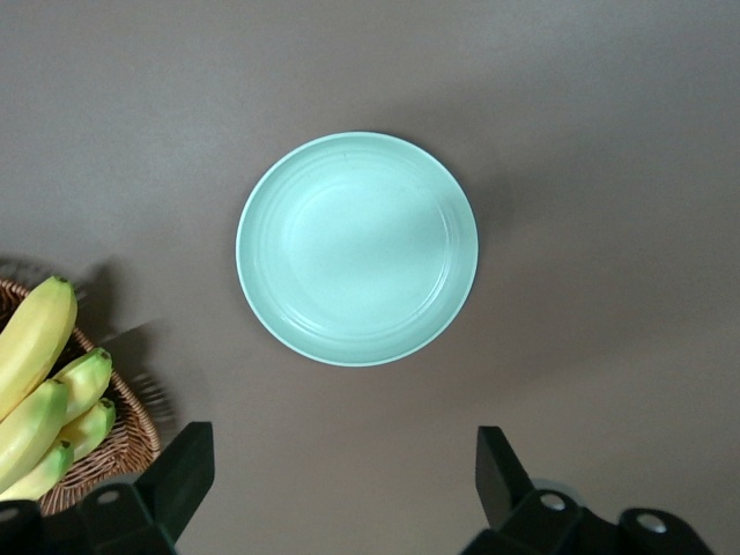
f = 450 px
Swinging the camera left or right: which one points it more away from the bananas?
(A) left
(B) right
B
To set a cup down right next to the bananas, which side of the image should it go on, right or left?
(A) left
(B) right
A
